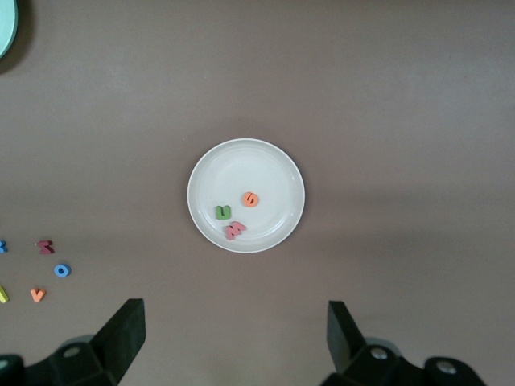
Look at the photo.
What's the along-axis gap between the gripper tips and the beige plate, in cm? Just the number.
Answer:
37.7
